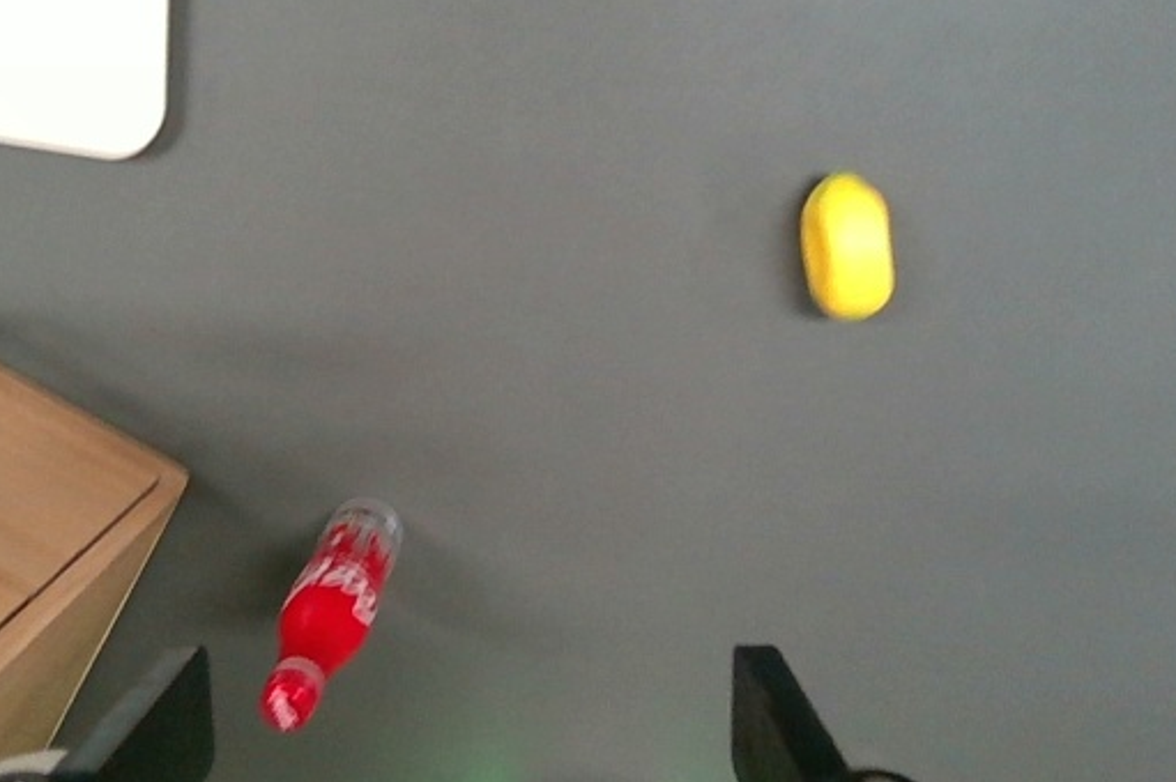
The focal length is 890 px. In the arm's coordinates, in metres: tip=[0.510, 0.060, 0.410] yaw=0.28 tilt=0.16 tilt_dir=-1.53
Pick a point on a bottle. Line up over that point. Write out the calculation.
Bottle: at (330, 610)
Going straight down, the gripper lands at: (528, 257)
Error right in the image: about -0.112 m
Error up in the image: about -0.178 m
Image right, in the arm's axes = (cos(yaw), sin(yaw)) = (cos(0.28), sin(0.28)) = (0.961, 0.276)
Image up, in the arm's axes = (-sin(yaw), cos(yaw)) = (-0.276, 0.961)
Move = error right * image right + error up * image up = -0.112 * (0.961, 0.276) + (-0.178) * (-0.276, 0.961) = (-0.059, -0.202) m
Target = tip + move = (0.510, 0.060) + (-0.059, -0.202) = (0.451, -0.142) m
Length of the move = sqrt((-0.059)^2 + (-0.202)^2) = 0.210 m
Lined up already (within 0.02 m)? 0.210 >= 0.02, so no
